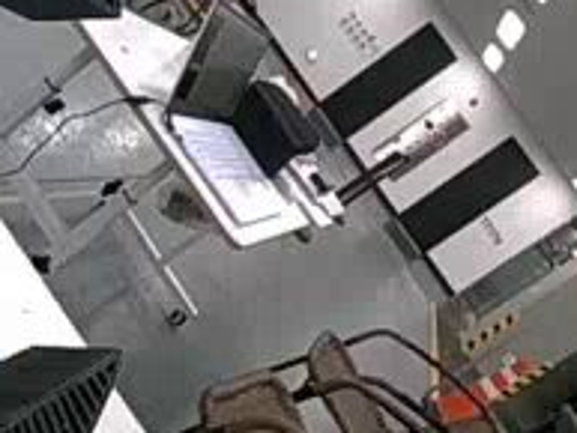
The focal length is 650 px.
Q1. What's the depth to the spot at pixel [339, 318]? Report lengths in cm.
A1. roughly 432.2 cm

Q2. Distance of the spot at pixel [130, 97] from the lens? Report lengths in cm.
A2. roughly 110.5 cm

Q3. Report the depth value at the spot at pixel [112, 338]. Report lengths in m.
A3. roughly 2.006 m

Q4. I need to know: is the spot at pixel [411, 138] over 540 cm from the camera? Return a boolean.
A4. true

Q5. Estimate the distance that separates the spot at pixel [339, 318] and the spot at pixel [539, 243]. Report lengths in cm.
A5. roughly 619.5 cm

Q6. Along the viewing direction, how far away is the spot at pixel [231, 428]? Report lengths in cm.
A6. roughly 115.2 cm

